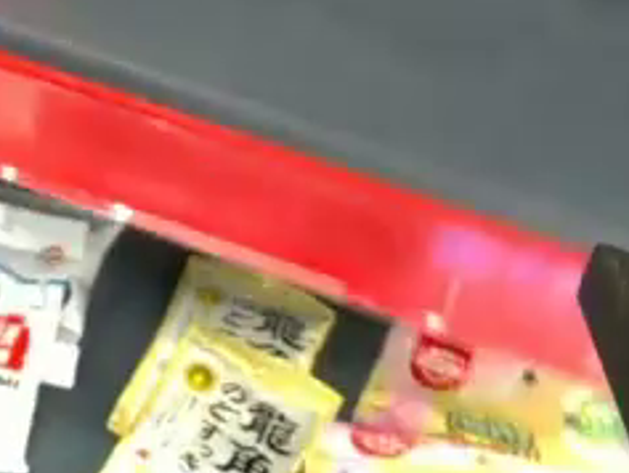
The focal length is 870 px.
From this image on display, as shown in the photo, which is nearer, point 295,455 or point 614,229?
point 614,229

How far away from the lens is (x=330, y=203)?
271 millimetres

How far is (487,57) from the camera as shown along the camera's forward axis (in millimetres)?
327

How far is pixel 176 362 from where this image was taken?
670 mm

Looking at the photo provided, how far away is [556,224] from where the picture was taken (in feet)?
0.893

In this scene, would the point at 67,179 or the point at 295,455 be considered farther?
the point at 295,455

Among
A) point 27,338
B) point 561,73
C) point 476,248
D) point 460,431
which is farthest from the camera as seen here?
point 27,338

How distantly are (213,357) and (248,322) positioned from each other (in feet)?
0.141

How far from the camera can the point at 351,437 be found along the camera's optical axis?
49.0 cm

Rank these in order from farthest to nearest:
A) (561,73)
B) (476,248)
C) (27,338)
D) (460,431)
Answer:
1. (27,338)
2. (460,431)
3. (561,73)
4. (476,248)

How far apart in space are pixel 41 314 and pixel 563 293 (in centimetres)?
46.4

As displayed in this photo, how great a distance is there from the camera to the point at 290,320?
71.4cm

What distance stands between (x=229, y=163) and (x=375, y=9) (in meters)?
0.099

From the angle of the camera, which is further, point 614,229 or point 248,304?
point 248,304

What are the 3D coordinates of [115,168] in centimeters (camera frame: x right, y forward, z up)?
(-6.4, 27.6, 2.2)

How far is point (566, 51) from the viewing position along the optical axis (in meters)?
0.342

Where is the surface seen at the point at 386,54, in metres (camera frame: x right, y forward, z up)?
(0.023, 0.314, 0.062)

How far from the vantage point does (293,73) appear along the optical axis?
0.961ft

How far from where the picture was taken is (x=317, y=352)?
2.314 feet

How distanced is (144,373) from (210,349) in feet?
0.182

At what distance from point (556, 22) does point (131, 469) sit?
416 millimetres

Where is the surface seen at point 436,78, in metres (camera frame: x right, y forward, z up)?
(0.040, 0.310, 0.053)

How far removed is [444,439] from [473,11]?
0.803ft
